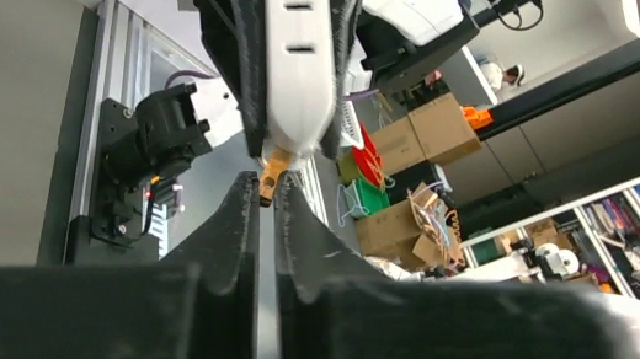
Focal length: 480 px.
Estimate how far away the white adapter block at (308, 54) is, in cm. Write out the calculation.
Actual span ≈ 1.7 cm
Endpoints: (267, 56), (332, 54)
Span in pixels = √((332 - 267)² + (56 - 54)²) = 65 px
Distance from the camera = focal length × actual span / span in pixels = 480 × 1.7 / 65 = 12.6 cm
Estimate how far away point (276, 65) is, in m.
0.121
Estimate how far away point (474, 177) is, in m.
4.533
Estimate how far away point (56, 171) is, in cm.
53.4
